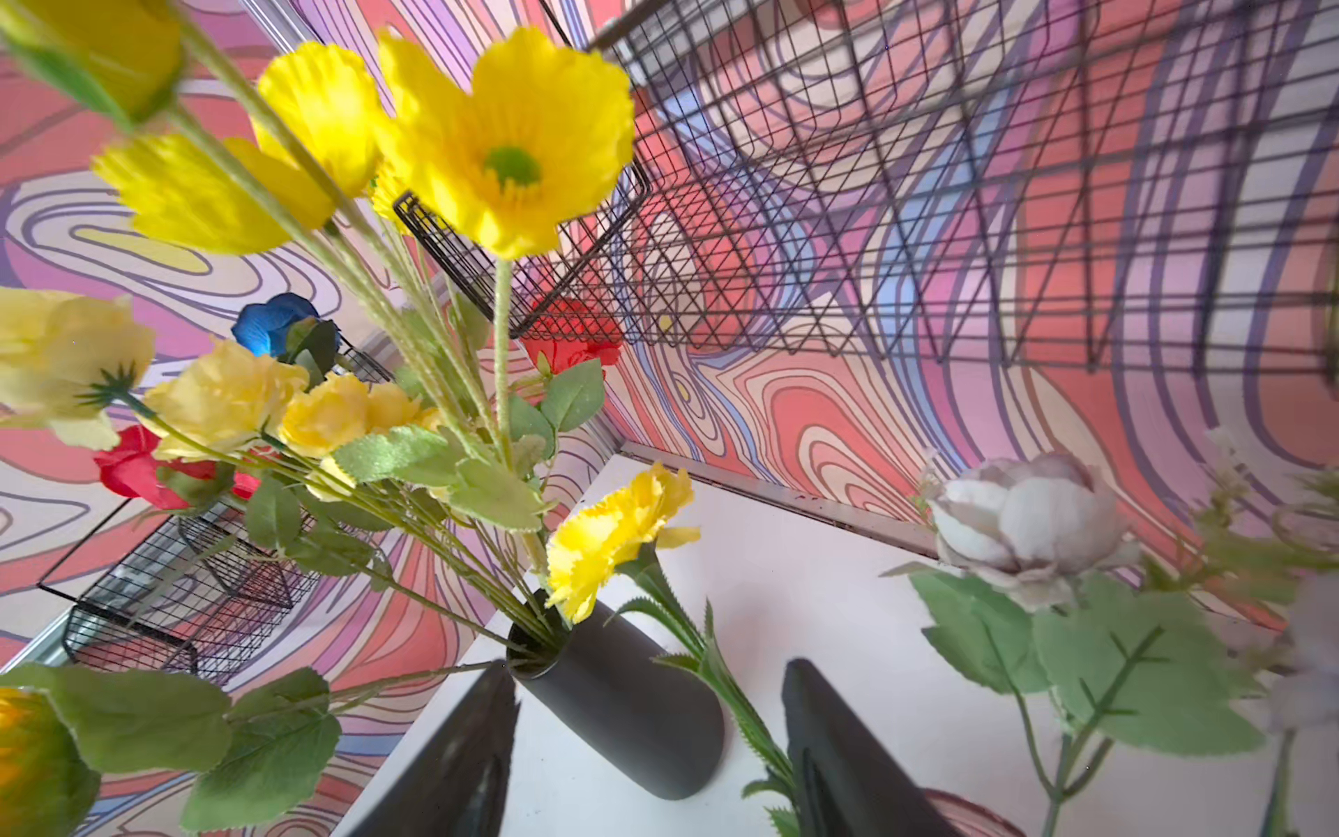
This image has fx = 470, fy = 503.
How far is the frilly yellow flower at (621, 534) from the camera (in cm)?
18.1
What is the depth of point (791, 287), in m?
0.388
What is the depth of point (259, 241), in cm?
10.6
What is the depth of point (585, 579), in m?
0.181
